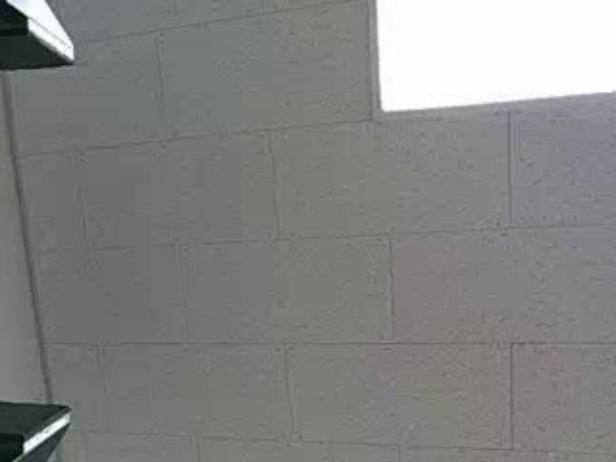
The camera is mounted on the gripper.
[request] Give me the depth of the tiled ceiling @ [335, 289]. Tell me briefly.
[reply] About 113.5 centimeters from the camera.
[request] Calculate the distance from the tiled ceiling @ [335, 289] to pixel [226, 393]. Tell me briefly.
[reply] My estimate is 45.9 centimeters.
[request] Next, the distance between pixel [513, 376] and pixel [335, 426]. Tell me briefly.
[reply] About 49.3 centimeters, straight-line.
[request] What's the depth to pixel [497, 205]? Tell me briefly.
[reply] Maybe 106.3 centimeters.
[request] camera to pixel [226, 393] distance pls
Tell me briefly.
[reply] I'd estimate 121.0 centimeters.
